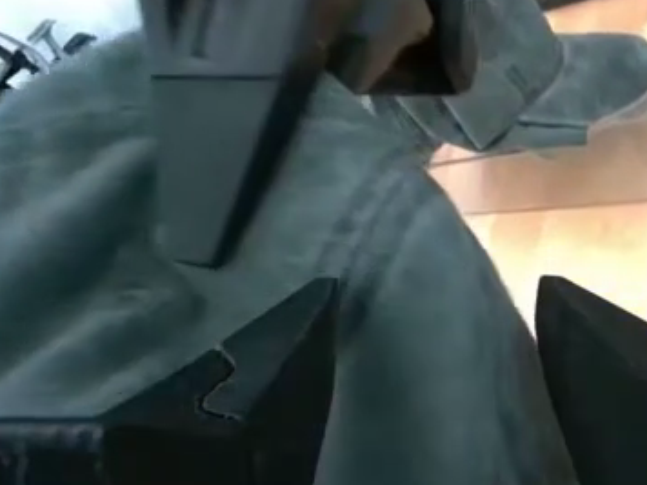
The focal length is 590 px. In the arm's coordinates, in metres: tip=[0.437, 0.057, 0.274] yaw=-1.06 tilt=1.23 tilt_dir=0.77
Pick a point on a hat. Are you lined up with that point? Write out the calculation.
Hat: pixel (402, 289)
Where the gripper would land if it went straight down: (443, 306)
Gap right in the image: about -0.004 m
Gap up in the image: about 0.001 m
Image right, in the arm's axes = (cos(yaw), sin(yaw)) = (cos(-1.06), sin(-1.06)) = (0.489, -0.872)
Image up, in the arm's axes = (-sin(yaw), cos(yaw)) = (0.872, 0.489)
Move = gap right * image right + gap up * image up = -0.004 * (0.489, -0.872) + 0.001 * (0.872, 0.489) = (-0.001, 0.004) m
Goal = tip + move = (0.437, 0.057) + (-0.001, 0.004) = (0.436, 0.061) m
Length of the move = sqrt((-0.001)^2 + 0.004^2) = 0.004 m
Lined up (within 0.02 m)? 0.004 < 0.02, so yes
